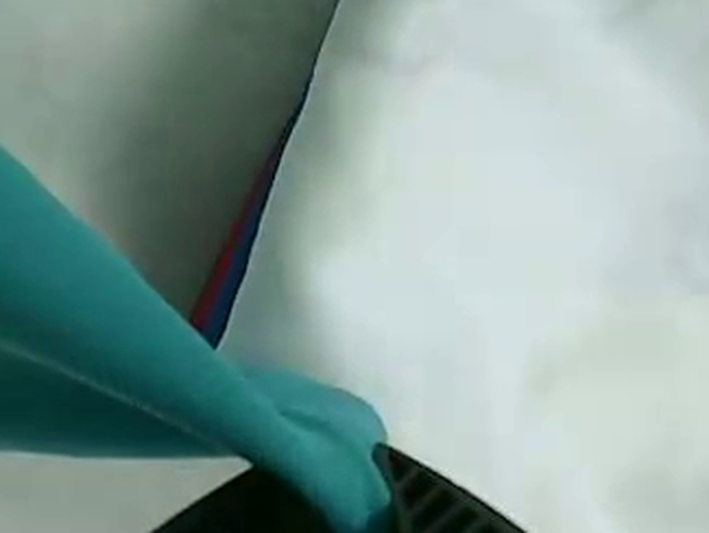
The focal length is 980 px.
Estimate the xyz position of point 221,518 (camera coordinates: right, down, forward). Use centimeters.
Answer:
(-1.6, 3.0, 11.6)

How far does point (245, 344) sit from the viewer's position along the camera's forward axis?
0.505 ft

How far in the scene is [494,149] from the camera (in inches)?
7.00

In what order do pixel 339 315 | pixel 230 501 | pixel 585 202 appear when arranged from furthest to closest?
pixel 585 202, pixel 339 315, pixel 230 501

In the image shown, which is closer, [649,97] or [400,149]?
[400,149]

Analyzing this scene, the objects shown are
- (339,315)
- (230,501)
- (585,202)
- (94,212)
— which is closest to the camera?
(230,501)

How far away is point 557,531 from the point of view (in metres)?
0.163

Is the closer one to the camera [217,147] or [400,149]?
[400,149]

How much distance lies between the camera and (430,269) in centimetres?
16.3

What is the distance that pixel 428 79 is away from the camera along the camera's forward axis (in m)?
0.173

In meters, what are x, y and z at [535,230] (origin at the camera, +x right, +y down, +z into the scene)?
(0.033, -0.007, 0.180)

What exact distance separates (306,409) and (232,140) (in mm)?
110

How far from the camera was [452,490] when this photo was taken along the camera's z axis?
0.404ft

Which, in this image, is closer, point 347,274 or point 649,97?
point 347,274

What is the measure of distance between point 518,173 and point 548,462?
5.2cm

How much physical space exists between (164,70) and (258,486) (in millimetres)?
134

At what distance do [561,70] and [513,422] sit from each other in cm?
7.0

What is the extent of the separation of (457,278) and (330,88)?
39 millimetres

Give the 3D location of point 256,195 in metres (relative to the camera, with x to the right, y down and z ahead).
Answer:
(-0.021, -0.015, 0.213)

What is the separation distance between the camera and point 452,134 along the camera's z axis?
173mm

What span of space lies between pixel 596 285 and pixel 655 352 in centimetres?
1.8

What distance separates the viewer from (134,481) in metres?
0.225

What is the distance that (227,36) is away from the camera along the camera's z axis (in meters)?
0.235
